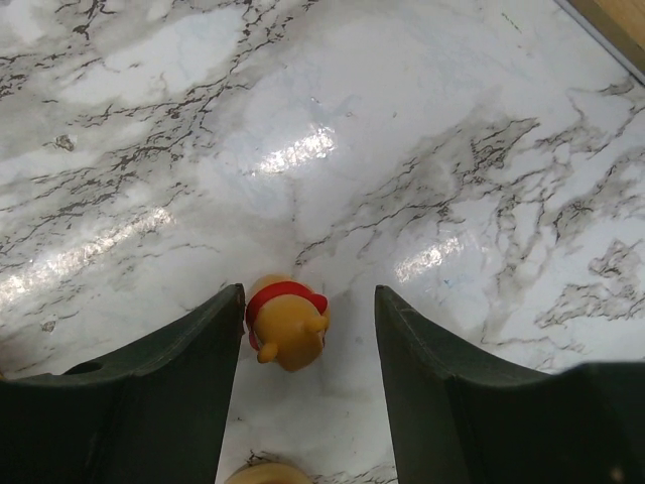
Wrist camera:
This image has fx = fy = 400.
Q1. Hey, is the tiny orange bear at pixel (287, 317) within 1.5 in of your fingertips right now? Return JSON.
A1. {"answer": true}

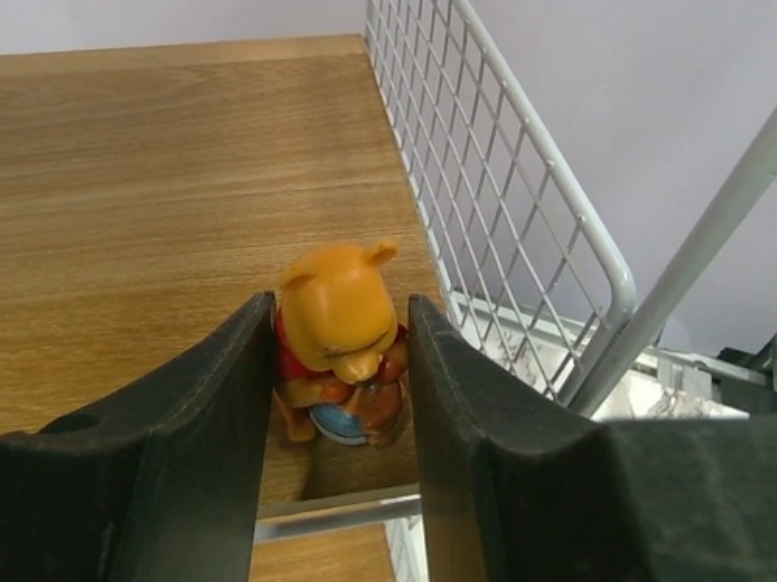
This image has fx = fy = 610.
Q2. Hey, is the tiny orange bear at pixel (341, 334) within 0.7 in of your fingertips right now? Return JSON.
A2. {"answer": false}

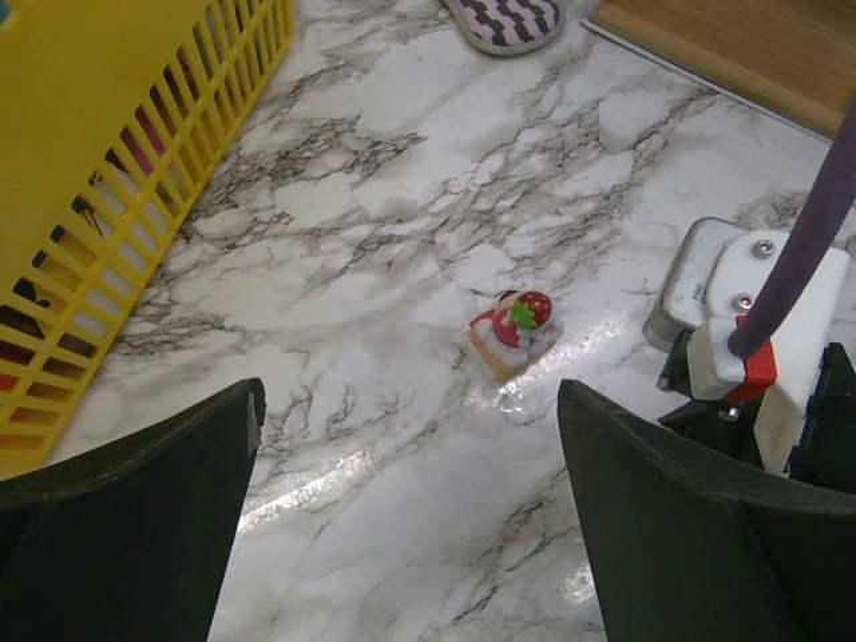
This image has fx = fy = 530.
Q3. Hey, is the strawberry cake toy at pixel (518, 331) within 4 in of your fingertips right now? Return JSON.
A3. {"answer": false}

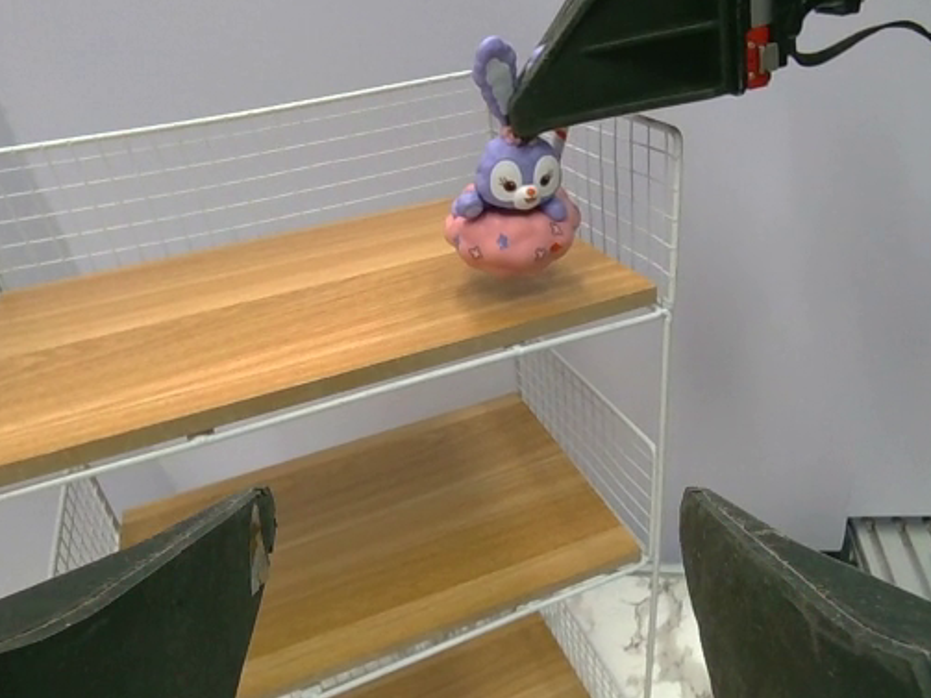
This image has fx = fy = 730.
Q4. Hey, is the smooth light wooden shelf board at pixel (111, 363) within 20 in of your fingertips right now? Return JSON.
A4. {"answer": true}

